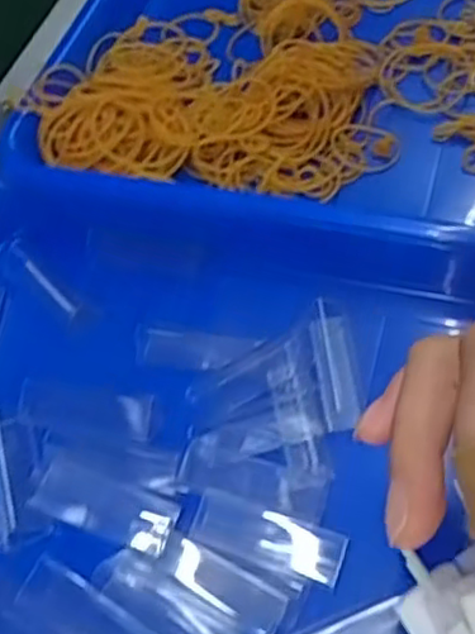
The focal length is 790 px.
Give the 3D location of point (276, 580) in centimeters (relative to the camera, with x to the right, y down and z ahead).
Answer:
(1.4, 8.9, 27.4)

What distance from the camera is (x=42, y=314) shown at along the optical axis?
0.357m

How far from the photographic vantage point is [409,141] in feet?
1.255

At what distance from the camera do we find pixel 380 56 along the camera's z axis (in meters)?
0.414

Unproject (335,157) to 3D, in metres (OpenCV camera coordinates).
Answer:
(0.048, -0.078, 0.379)

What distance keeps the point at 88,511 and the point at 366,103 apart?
23.5 cm

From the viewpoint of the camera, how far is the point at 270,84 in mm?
382

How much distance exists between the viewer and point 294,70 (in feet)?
1.252

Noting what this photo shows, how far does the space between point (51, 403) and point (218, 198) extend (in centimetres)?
11.1

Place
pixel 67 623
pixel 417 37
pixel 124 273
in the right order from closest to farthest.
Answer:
1. pixel 67 623
2. pixel 124 273
3. pixel 417 37

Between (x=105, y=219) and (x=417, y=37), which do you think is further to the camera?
(x=417, y=37)

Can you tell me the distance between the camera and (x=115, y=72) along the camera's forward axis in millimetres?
416

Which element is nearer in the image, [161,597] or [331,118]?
[161,597]

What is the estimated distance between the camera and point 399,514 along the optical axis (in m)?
0.194

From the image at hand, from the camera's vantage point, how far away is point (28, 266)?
1.200 ft

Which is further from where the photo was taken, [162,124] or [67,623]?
[162,124]

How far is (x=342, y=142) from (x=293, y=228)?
0.069 metres

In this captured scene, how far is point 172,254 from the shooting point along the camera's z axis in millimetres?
357

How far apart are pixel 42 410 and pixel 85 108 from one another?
0.529 feet

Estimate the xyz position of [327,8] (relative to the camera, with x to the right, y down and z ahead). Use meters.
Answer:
(0.050, -0.173, 0.429)

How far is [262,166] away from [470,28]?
15.1 centimetres

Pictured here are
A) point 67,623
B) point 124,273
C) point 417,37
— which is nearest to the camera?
point 67,623

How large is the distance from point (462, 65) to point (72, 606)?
31.2 centimetres
